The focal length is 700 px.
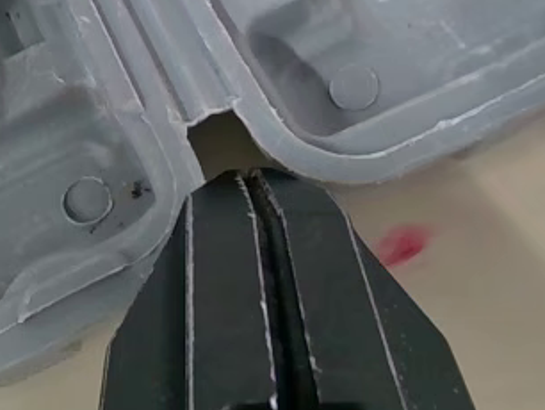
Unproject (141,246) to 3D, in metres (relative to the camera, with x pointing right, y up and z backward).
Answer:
(-0.016, -0.005, -0.084)

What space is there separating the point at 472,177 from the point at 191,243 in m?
0.06

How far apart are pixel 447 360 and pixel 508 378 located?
0.165 ft

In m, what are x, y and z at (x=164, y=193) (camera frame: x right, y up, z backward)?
(-0.014, 0.001, -0.086)

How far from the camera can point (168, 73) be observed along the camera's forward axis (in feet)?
0.30

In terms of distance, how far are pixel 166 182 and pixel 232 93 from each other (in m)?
0.01

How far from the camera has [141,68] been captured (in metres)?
0.09

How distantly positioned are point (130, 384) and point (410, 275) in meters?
0.06

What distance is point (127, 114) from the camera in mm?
89

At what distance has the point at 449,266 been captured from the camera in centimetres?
11.5

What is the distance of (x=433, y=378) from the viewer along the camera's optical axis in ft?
0.21

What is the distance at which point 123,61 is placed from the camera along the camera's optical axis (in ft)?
0.30

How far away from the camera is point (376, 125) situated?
0.09m

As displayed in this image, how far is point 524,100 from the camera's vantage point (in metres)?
0.09

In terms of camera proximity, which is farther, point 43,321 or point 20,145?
point 20,145

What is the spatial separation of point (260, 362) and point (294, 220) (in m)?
0.02

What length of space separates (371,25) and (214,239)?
0.05 meters

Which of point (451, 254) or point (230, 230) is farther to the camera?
point (451, 254)

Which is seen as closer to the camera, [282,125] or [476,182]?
[282,125]

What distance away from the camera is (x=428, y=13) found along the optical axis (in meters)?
0.11

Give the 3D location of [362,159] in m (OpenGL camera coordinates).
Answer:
(0.011, 0.006, -0.088)
